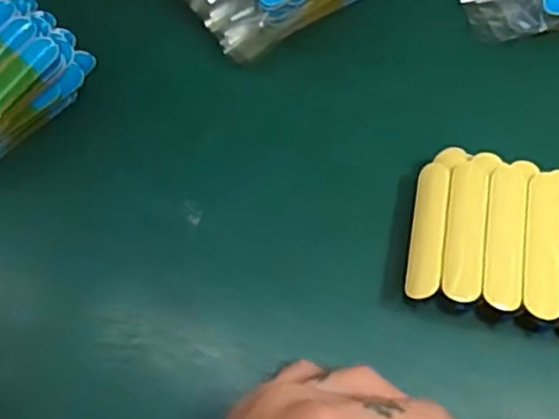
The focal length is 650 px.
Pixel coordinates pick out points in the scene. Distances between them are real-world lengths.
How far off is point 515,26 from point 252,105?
134 millimetres

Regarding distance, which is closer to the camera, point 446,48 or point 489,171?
point 489,171

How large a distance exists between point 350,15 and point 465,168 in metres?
0.113

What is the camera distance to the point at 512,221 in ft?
0.887

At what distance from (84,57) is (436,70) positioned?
17.8cm

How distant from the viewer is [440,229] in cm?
27.2

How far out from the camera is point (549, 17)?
12.55 inches

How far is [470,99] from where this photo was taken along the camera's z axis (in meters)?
0.320

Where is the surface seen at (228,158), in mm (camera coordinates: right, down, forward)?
(-24, -24, 306)

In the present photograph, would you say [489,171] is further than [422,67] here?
No

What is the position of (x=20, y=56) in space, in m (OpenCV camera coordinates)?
(-0.117, -0.069, 0.283)

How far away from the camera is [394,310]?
0.281 m

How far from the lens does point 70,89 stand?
307mm

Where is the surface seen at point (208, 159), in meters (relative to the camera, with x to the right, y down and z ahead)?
(-0.034, -0.024, 0.306)

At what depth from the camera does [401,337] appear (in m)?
0.278

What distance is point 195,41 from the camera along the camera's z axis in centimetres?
32.5

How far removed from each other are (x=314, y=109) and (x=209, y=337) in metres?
0.122

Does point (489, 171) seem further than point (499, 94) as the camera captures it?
No

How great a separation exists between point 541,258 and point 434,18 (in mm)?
141

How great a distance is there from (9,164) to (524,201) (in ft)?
0.759

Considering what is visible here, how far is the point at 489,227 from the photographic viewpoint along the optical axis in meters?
0.269
